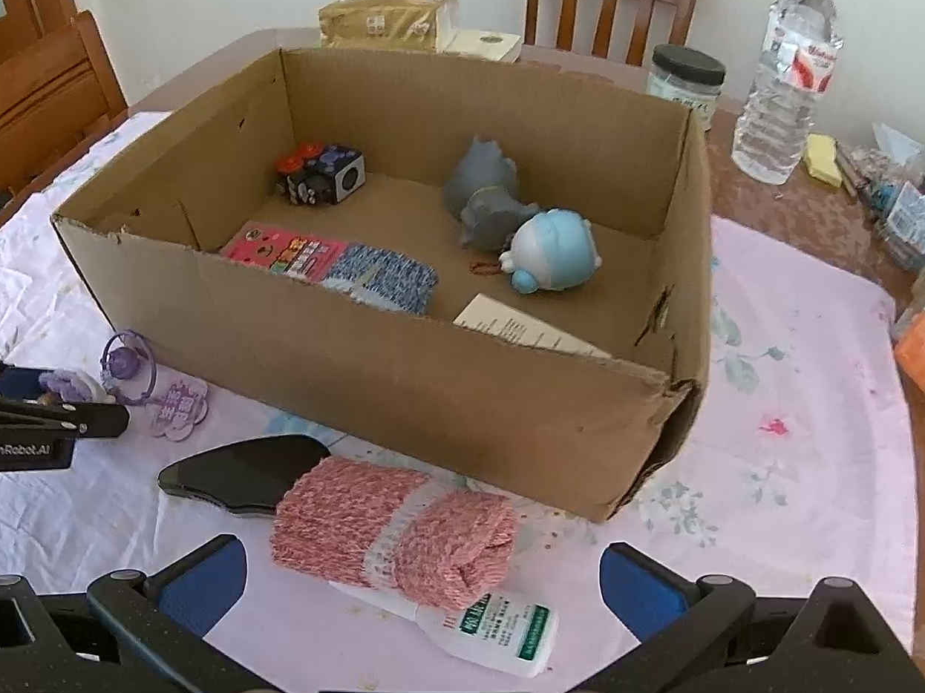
Measured against the pink knit roll, the white bottle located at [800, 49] falls to the right in the image.
Pushing the white bottle to the pink knit roll moves it, in depth from the camera, closer
Along the image's vertical axis, the white bottle is displaced from the pink knit roll in this direction: up.
